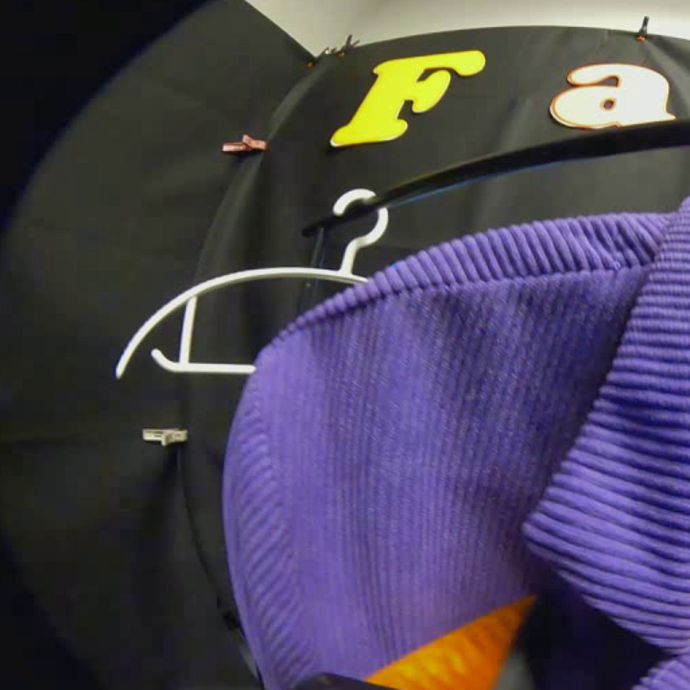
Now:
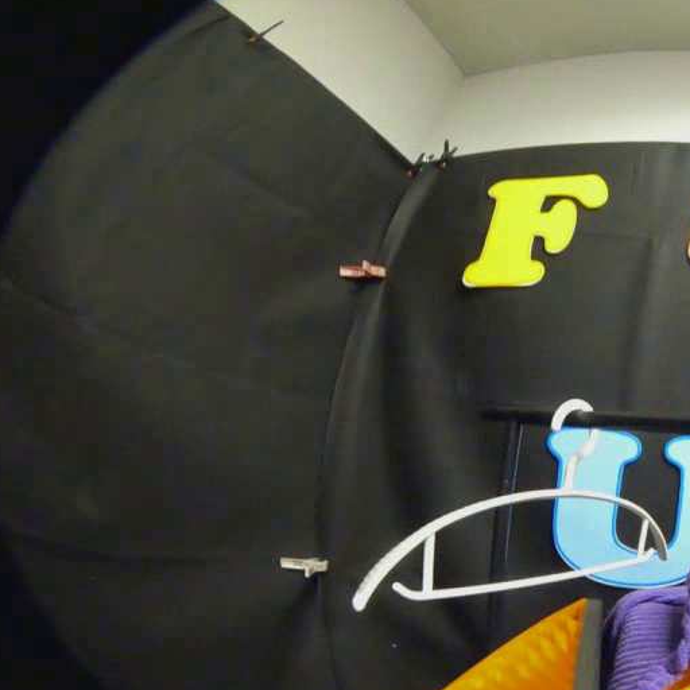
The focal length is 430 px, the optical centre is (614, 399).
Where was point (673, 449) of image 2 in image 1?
hidden
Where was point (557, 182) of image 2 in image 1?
[439, 58]
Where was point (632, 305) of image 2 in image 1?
[482, 155]
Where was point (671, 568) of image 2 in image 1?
hidden
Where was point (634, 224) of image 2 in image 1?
[503, 88]
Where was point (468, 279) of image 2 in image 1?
[335, 140]
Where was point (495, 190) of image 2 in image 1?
[380, 68]
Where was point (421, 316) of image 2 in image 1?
[289, 179]
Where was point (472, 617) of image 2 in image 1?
hidden
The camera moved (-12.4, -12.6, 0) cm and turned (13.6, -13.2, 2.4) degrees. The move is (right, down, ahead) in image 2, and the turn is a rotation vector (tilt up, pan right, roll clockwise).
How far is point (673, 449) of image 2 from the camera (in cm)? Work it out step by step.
In image 1: hidden, so can't triangulate
Depth ≈ 69.1 cm
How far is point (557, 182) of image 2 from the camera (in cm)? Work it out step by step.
In image 1: (439, 58)
Lens distortion: too large to triangulate
Depth ≈ 85.7 cm
